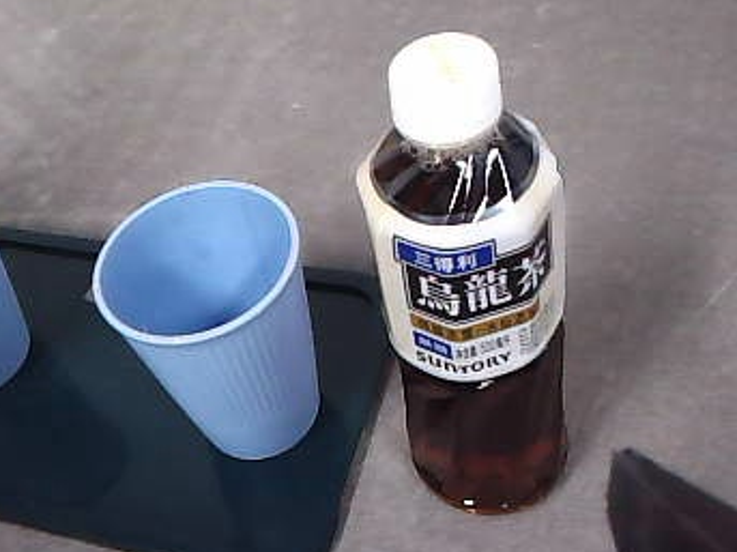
Q: Given the bottle and the tray located at [78, 449], which one is farther from the end-effector's fingertips?
A: The tray.
Q: Given a maximum fingertip travel of 270 mm, is the white cap located at [445, 74] out of reach of the gripper?
A: No.
